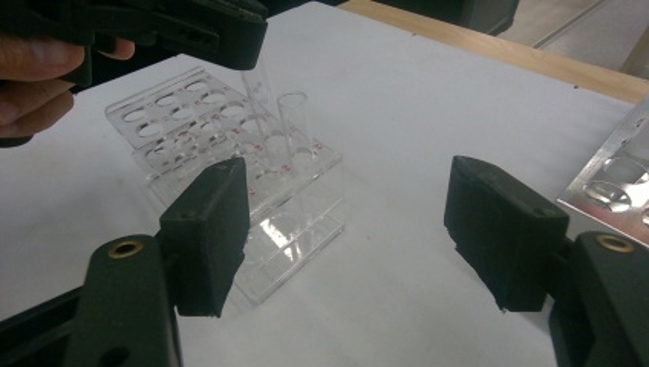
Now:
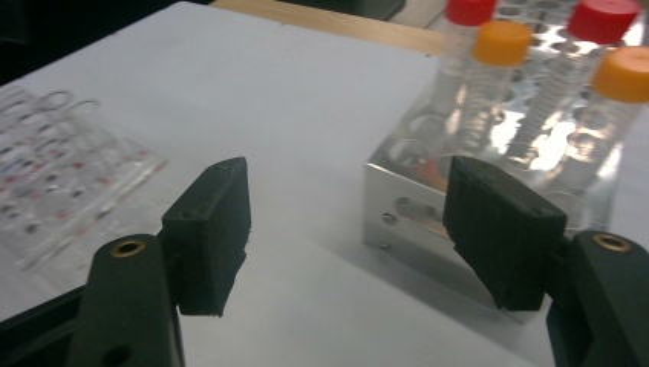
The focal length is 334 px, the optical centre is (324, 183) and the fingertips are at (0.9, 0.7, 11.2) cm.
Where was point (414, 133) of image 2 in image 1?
[605, 175]
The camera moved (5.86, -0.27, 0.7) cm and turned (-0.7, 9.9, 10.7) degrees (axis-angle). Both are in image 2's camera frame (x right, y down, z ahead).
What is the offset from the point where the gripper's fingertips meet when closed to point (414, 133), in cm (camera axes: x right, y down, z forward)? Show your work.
Match in image 1: (605, 175)
Lens distortion: small
With the camera's turn undone = (605, 175) rotated by (0.7, -9.9, -10.7) degrees = (513, 131)
Disparity in x = 513 - 414 = 99 px
Pixels from centre = 513 - 324 = 189 px
Depth = (focal length × move right - pixels from centre × move ahead) / disparity = (334 × 5.86 - 189 × 0.7) / 99 = (1957.24 - 132.3) / 99 = 1824.94 / 99 = 18.4 cm
Right of the camera = (x - centre x) × depth / focal length = (414 - 324) × 18.4 / 334 = 5.0 cm
Down from the camera = (y - centre y) × depth / focal length = (133 - 183) × 18.4 / 334 = -2.8 cm
Offset = (right, down, depth) - fingertips = (5.0, -2.8, 18.4) - (0.9, 0.7, 11.2) = (4.1, -3.5, 7.2) cm
Between the fingers? no
